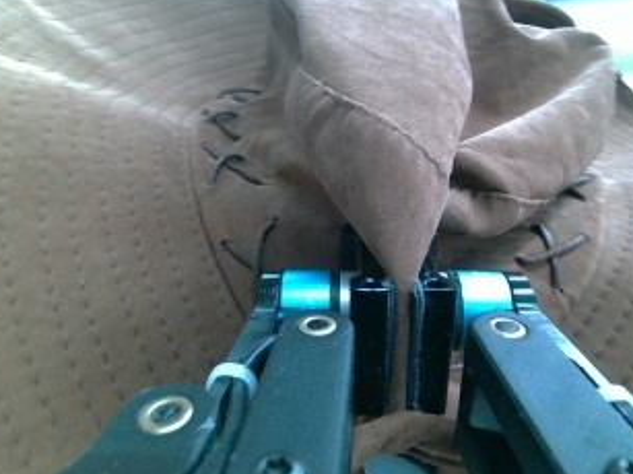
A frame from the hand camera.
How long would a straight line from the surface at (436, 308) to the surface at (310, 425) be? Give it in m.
Roughly 0.040m.
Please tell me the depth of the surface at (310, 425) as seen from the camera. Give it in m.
Roughly 0.054m.
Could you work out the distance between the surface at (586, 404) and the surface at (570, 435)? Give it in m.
Roughly 0.007m.
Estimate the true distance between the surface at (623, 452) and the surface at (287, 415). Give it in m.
Roughly 0.039m.
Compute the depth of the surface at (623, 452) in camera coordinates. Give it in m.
Roughly 0.048m.
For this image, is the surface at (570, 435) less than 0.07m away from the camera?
Yes.
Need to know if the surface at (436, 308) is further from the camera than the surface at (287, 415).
Yes.
